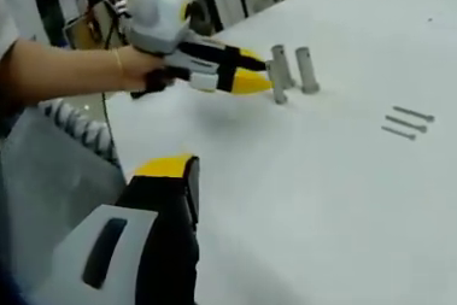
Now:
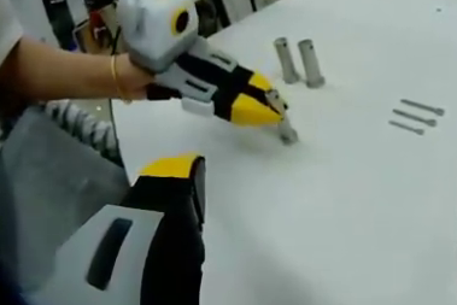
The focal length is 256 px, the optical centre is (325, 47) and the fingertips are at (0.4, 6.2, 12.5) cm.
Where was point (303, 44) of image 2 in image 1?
[300, 51]
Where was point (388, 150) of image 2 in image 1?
[382, 154]
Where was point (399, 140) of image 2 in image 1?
[391, 146]
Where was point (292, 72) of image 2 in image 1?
[288, 79]
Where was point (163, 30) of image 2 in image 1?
[174, 17]
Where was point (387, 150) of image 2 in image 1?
[381, 154]
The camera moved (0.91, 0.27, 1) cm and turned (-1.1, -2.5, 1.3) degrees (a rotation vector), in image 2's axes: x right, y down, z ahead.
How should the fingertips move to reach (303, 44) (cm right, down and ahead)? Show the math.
Match in image 1: (300, 51)
Lens distortion: small
With the camera's turn undone = (300, 51) rotated by (1.1, 2.5, -1.3) degrees = (311, 47)
Disparity in x = 311 - 303 = 8 px, too small to triangulate
Estimated depth: about 32.7 cm
Right of the camera = (x - centre x) * depth / focal length = (303 - 325) * 32.7 / 256 = -2.8 cm
Down from the camera = (y - centre y) * depth / focal length = (44 - 47) * 32.7 / 256 = -0.4 cm
From the fingertips = (right, down, depth) - fingertips = (-2.8, -0.4, 32.7) - (0.4, 6.2, 12.5) = (-3.2, -6.6, 20.2) cm
Between the fingers? no
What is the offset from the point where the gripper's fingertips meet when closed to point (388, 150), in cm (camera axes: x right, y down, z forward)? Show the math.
Match in image 1: (382, 154)
Lens distortion: too large to triangulate
Estimated depth: about 23.0 cm
Right of the camera: about 6.2 cm
Down from the camera: about 10.0 cm
From the fingertips = (right, down, depth) - fingertips = (6.2, 10.0, 23.0) - (0.4, 6.2, 12.5) = (5.8, 3.8, 10.5) cm
Between the fingers? no
